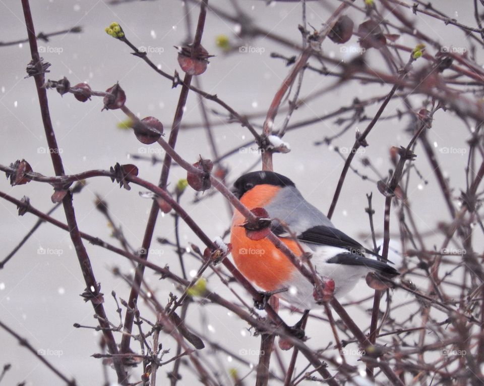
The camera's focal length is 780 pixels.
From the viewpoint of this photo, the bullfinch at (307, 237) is 54 cm away.
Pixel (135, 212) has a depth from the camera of 71 cm.
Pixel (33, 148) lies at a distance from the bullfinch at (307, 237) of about 30 cm.
